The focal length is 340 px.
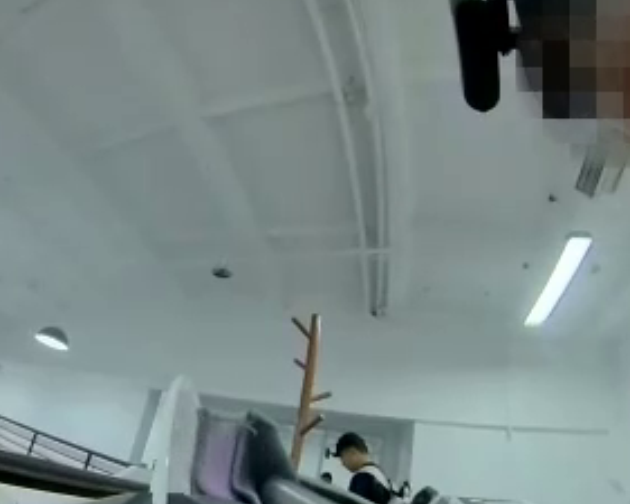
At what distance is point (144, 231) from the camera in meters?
3.783

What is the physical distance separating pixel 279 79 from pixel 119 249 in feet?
9.805

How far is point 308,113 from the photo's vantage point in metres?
2.747

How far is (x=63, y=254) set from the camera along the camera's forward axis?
3997 millimetres

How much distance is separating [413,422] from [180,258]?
339.5 centimetres

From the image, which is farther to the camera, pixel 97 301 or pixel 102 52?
pixel 97 301

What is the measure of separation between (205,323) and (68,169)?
2.809 metres

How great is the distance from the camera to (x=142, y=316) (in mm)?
4849

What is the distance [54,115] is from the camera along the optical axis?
8.278 feet

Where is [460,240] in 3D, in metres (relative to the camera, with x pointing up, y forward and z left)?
(0.135, 3.562, -1.413)

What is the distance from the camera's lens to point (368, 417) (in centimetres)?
385.7

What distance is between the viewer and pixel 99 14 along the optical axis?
1.977 m

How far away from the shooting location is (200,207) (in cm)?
348.8

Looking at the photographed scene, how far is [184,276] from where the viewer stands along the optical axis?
4.440 m

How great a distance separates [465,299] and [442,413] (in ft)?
4.313

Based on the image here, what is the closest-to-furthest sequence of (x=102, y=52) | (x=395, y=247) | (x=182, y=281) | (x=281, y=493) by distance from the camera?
(x=281, y=493) < (x=102, y=52) < (x=395, y=247) < (x=182, y=281)

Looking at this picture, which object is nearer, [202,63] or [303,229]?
[202,63]

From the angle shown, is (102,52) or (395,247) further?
(395,247)

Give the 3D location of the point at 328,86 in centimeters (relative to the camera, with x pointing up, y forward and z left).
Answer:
(119.5, 257.5, -15.6)

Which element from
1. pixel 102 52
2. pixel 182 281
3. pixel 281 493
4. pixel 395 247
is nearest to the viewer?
pixel 281 493

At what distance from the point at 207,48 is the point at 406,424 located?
412.5 centimetres

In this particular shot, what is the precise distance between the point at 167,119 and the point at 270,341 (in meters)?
2.974

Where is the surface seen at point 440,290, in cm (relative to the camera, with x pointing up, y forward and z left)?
(-39.5, 418.6, -145.2)
